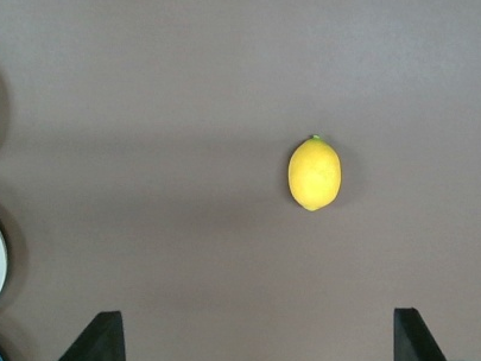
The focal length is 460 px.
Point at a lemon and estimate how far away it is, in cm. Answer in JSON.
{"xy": [315, 162], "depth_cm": 55.7}
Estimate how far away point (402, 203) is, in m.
0.609
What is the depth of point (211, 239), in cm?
62.3
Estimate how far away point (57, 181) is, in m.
0.619
